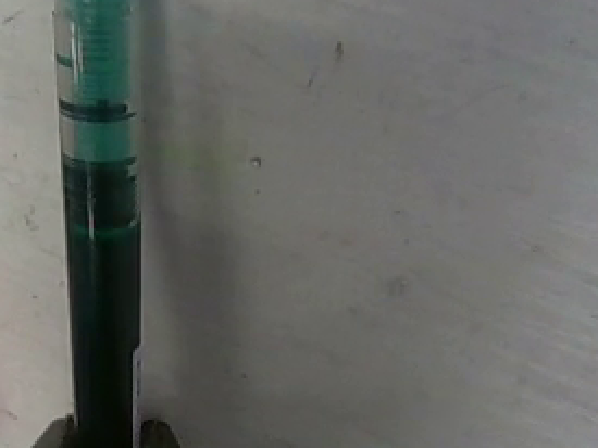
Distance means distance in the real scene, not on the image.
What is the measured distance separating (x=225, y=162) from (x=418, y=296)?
0.030 metres

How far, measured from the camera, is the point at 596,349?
0.110 m

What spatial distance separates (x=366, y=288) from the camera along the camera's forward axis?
0.114 m

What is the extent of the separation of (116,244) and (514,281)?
4.9 cm

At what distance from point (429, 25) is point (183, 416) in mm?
75

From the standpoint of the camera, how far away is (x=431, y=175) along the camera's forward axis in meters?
0.103

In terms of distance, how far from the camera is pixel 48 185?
0.118m

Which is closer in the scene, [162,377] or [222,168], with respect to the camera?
[222,168]

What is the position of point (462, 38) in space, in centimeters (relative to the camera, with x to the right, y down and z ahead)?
(1.6, -1.8, 9.4)

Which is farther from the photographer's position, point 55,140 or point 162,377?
point 162,377

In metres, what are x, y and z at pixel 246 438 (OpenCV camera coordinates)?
(-0.008, 0.035, 0.137)

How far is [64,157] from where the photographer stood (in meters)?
0.103

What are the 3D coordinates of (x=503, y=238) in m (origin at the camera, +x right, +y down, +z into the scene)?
(0.023, 0.002, 0.105)

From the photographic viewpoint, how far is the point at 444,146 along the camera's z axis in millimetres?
101

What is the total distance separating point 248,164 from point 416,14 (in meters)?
0.027

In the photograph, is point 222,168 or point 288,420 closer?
point 222,168

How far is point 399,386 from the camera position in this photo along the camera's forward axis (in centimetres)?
12.2

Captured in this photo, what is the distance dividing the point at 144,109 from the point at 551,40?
46 millimetres

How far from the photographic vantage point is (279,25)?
98 millimetres

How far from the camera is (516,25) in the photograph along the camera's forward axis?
0.302 feet
